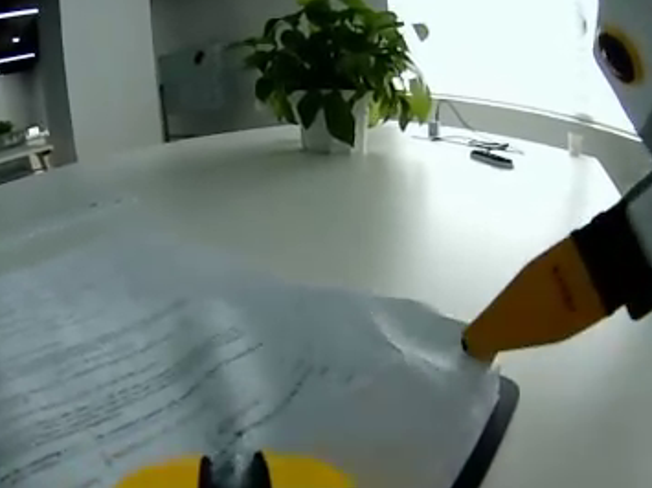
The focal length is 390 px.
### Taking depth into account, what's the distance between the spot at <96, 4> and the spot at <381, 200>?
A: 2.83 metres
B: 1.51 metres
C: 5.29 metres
A: 2.83 metres

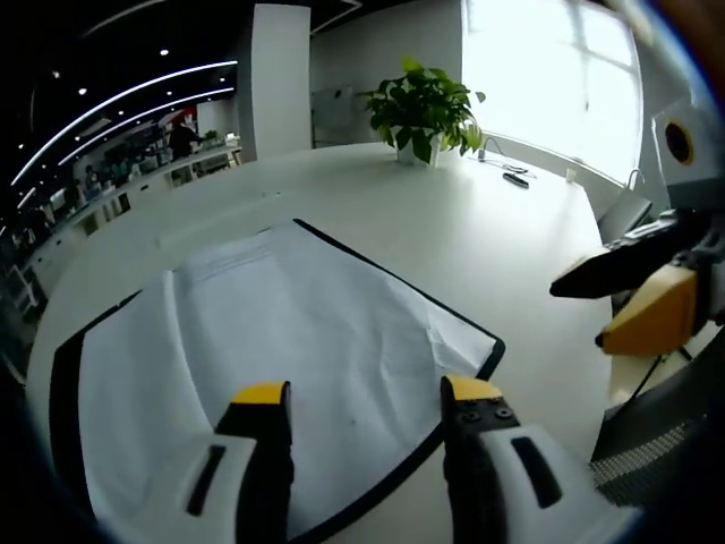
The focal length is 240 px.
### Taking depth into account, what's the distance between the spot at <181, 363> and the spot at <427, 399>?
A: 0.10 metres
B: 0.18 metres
B: 0.18 metres

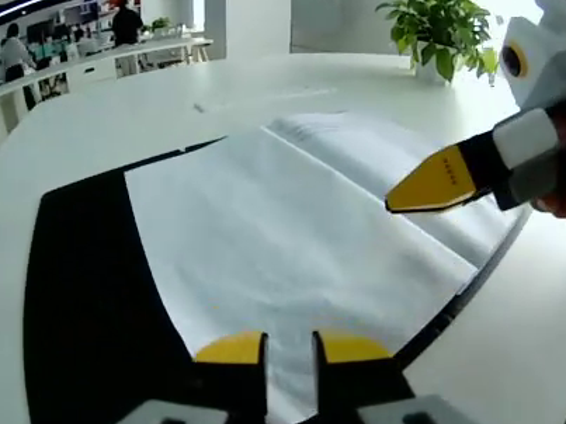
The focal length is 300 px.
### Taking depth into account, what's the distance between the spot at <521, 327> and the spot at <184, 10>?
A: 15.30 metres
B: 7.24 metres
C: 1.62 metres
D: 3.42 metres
B: 7.24 metres

